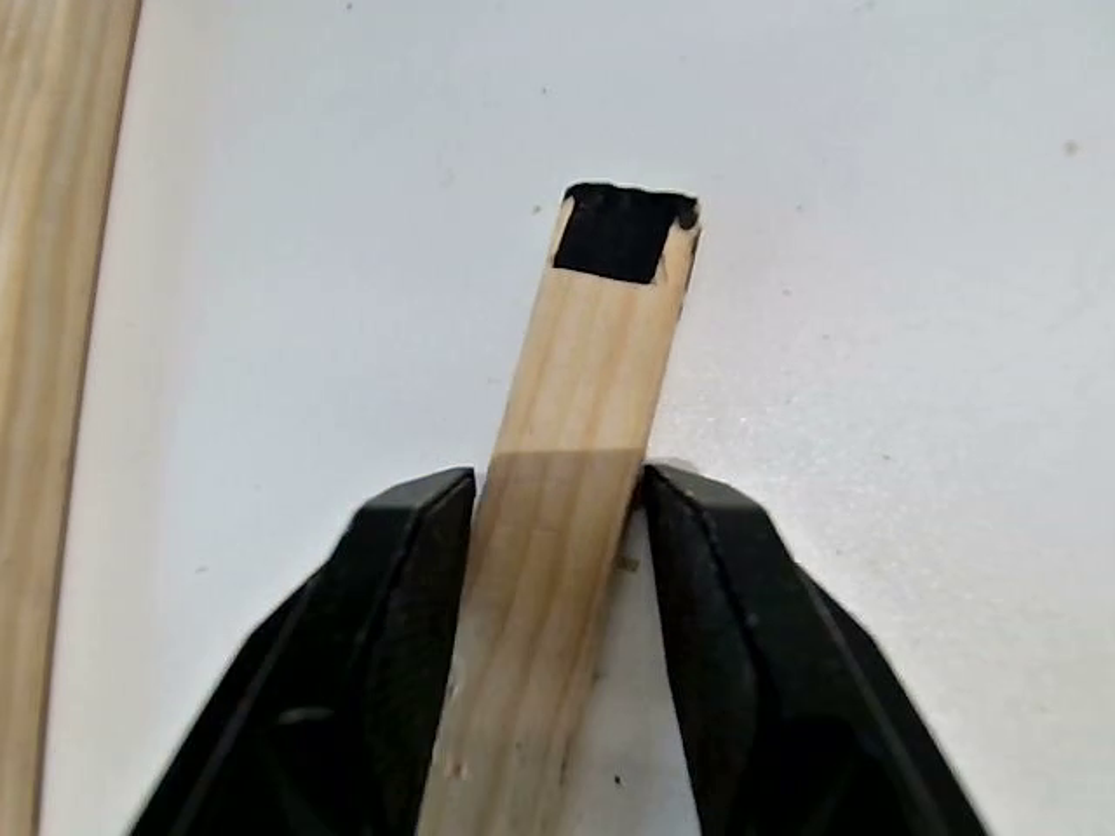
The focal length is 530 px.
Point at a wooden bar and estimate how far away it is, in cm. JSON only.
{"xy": [563, 471], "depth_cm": 9.1}
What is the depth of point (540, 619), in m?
0.09
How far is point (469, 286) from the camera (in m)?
0.11
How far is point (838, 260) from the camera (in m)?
0.10
